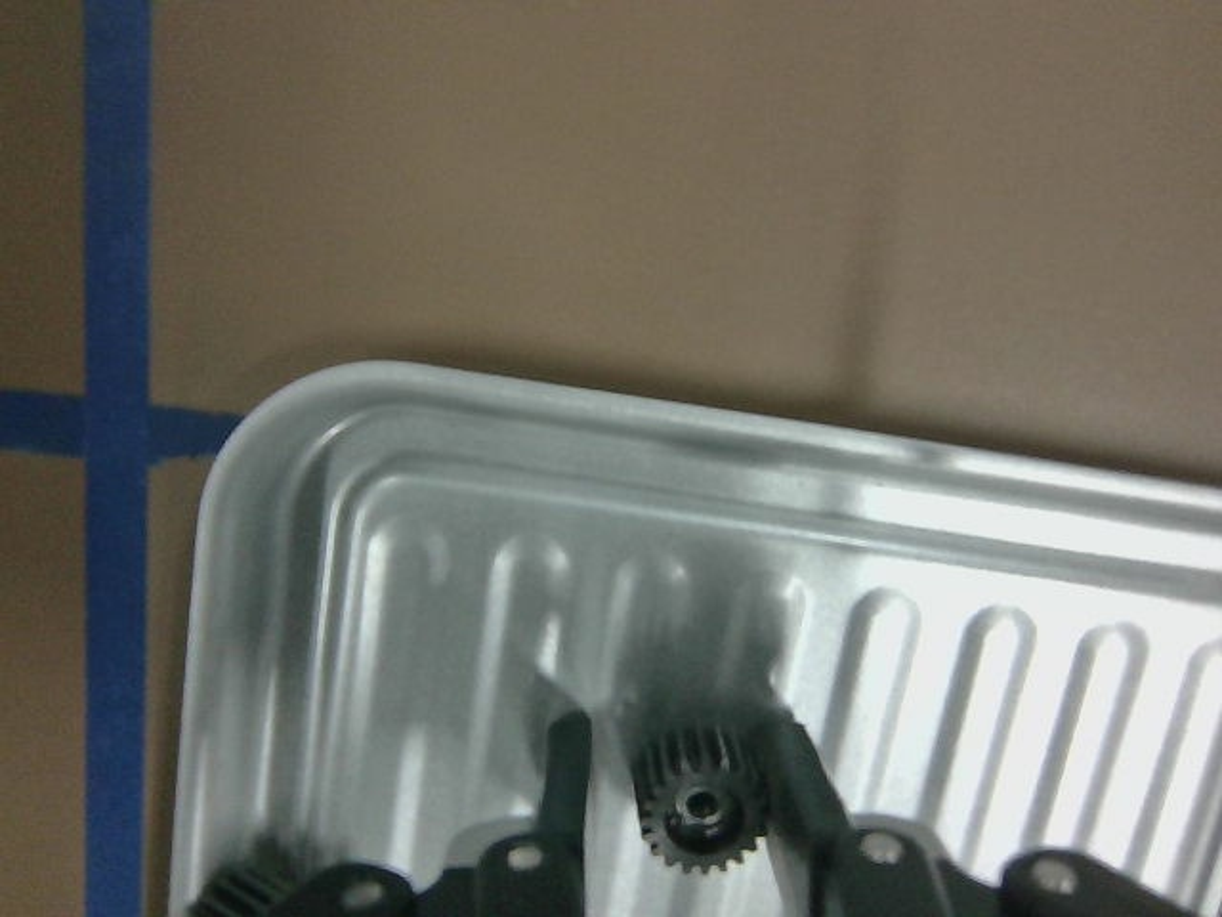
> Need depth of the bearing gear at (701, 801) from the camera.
146 mm
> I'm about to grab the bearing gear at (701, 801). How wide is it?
20 mm
